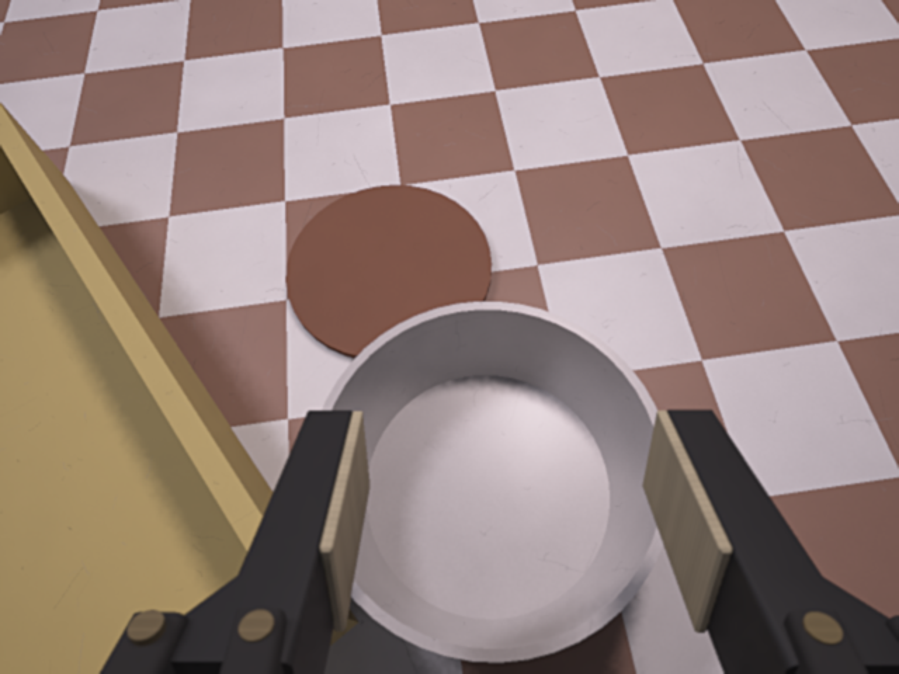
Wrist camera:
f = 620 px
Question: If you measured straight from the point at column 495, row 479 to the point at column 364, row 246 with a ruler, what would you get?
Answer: 113mm

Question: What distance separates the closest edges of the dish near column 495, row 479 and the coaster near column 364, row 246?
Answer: 15mm

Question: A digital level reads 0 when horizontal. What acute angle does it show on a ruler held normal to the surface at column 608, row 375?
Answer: 6 deg

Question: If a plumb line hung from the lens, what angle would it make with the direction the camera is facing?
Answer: 28 deg

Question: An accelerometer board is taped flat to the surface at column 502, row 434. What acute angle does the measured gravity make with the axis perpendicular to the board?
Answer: 0 deg

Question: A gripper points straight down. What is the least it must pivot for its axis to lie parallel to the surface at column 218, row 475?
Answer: 90 deg

